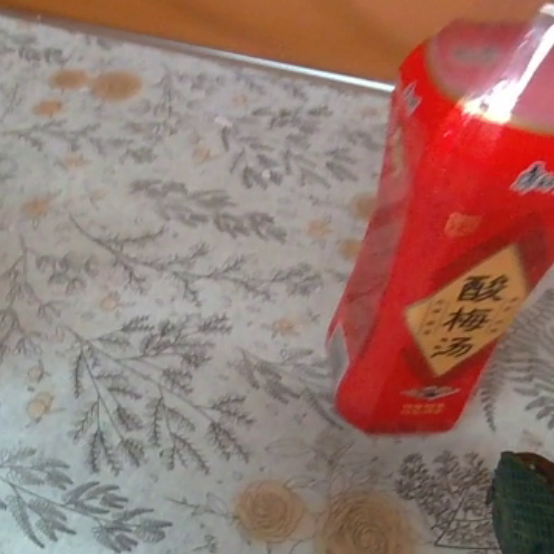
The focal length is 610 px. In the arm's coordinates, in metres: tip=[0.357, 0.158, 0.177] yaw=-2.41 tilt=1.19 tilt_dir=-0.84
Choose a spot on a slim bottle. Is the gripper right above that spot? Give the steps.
Slim bottle: at (520, 123)
Where the gripper would land: below the image
Offset right in the image ≈ 0.079 m
Offset up in the image ≈ 0.088 m
Image right, in the arm's axes = (cos(yaw), sin(yaw)) = (cos(-2.41), sin(-2.41)) = (-0.744, -0.668)
Image up, in the arm's axes = (-sin(yaw), cos(yaw)) = (0.668, -0.744)
Move = offset right × image right + offset up × image up = 0.079 × (-0.744, -0.668) + 0.088 × (0.668, -0.744) = (0.000, -0.118) m
New position = tip + move = (0.357, 0.158) + (0.000, -0.118) = (0.357, 0.040) m
Length of the move = √(0.000² + (-0.118)²) = 0.118 m
Lined up (within 0.02 m)? 0.118 ≥ 0.02, so no
